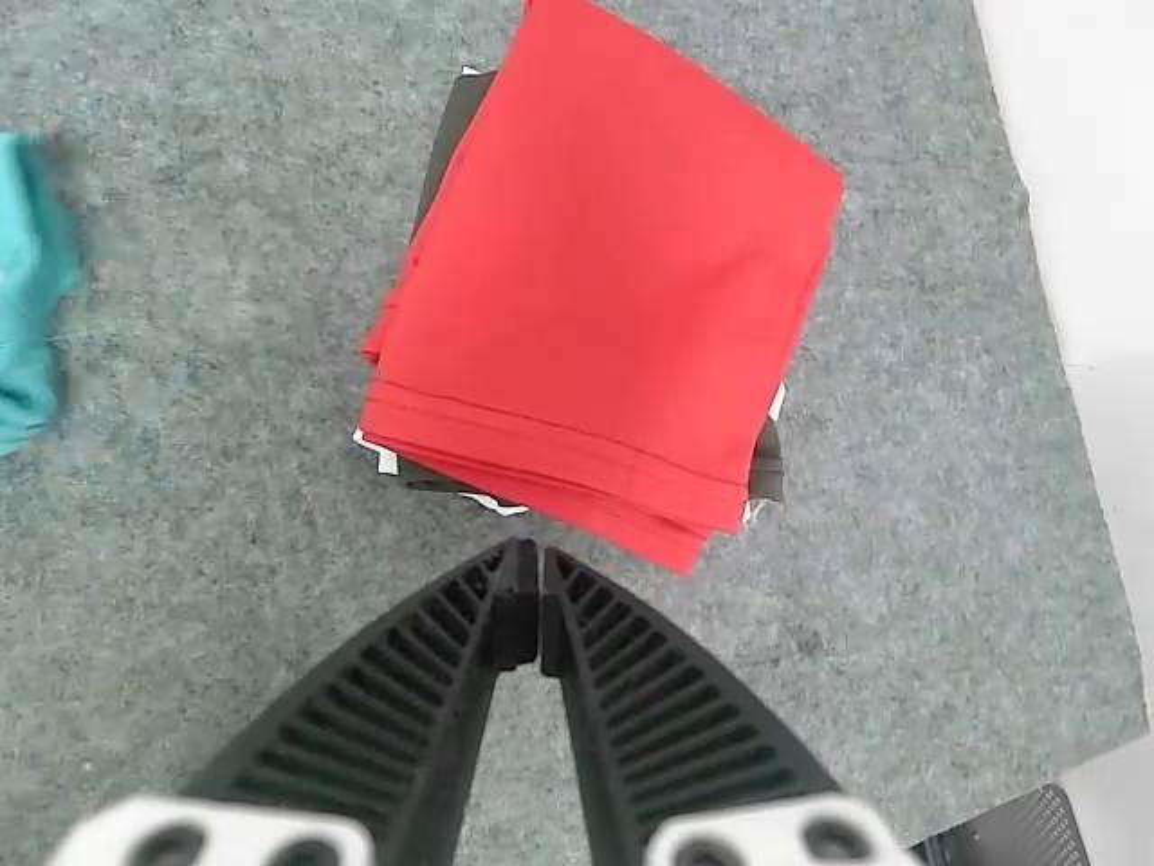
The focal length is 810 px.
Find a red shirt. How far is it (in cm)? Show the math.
Location: (604, 271)
Opposite edges: (541, 513), (688, 58)
Apparent size = sqrt((688 - 541)**2 + (513 - 58)**2) = 478 px
True size ~ 17.8 cm
Depth = focal length * true size / apparent size = 810 * 17.8 / 478 = 30.2 cm
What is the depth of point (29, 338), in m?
0.270
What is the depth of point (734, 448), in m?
0.304
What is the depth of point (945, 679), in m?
0.392
